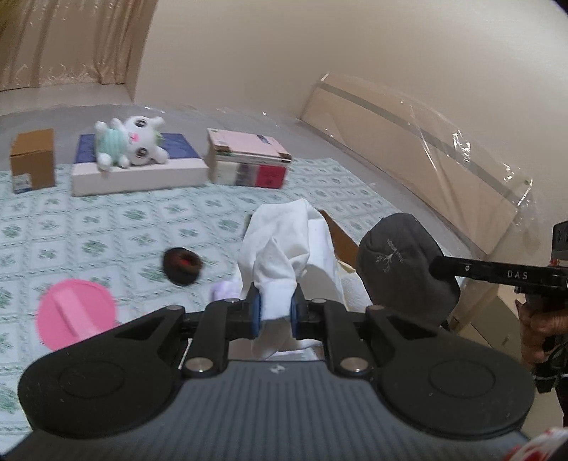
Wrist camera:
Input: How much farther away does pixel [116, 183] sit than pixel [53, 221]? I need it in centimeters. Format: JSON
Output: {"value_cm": 13.2}
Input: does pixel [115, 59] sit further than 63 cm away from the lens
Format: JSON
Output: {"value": true}
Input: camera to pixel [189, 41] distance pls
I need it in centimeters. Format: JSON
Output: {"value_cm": 111.5}
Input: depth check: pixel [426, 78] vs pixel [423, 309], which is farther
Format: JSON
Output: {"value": "pixel [426, 78]"}
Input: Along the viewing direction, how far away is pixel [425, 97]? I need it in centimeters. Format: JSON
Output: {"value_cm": 123.0}
